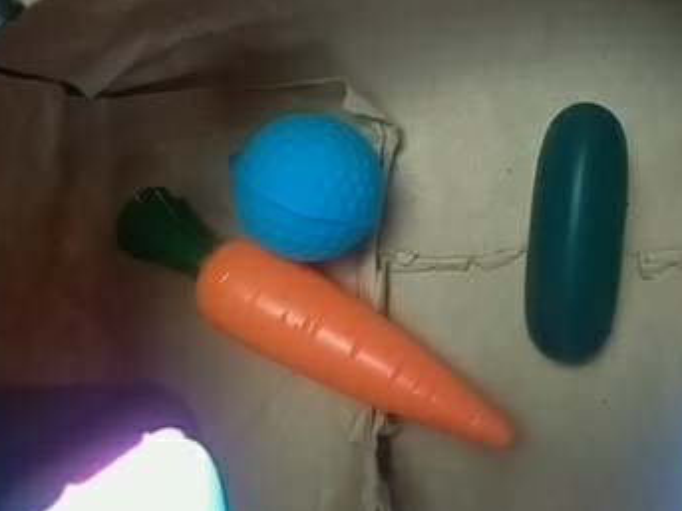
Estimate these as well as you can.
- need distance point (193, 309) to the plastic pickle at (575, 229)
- approx 11.8 cm
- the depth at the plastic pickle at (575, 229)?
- Approximately 17.0 cm.
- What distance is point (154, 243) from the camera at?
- Roughly 20.6 cm.
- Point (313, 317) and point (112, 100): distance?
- That's roughly 10.2 cm.
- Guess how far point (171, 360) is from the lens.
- Roughly 21.4 cm from the viewpoint.
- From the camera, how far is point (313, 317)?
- Roughly 18.2 cm.
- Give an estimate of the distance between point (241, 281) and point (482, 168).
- My estimate is 7.7 cm.
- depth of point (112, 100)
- Looks like 21.8 cm.
